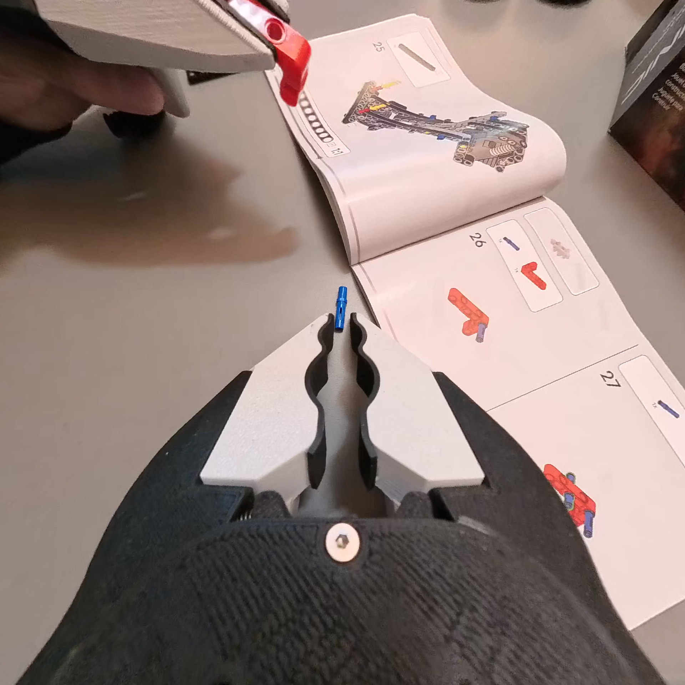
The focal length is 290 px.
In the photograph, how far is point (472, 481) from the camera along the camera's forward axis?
6.3cm

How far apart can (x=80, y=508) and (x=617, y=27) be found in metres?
0.462

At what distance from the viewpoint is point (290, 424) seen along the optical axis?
0.076 meters

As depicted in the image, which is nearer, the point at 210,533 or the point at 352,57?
the point at 210,533

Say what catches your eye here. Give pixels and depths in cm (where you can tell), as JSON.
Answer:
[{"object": "small blue pin", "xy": [340, 308]}, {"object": "booklet", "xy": [482, 259], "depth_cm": 16.1}]

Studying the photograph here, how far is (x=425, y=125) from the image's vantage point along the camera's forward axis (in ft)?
0.570

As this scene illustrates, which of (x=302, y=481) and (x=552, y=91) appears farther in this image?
(x=552, y=91)

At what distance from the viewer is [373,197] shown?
145 mm

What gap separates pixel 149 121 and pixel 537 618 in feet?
0.937

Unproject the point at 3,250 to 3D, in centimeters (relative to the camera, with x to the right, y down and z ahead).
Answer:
(-19.7, -5.4, 16.8)

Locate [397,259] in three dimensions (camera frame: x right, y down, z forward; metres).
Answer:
(0.031, -0.047, 0.162)

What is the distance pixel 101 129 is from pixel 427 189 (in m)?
0.219

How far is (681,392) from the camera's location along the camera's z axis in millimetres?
144

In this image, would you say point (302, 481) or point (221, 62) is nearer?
point (302, 481)

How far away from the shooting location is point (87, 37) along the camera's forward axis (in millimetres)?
87

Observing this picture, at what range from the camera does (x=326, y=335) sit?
122 millimetres

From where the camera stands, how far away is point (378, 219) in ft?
0.483

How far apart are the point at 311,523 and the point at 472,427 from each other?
47 millimetres
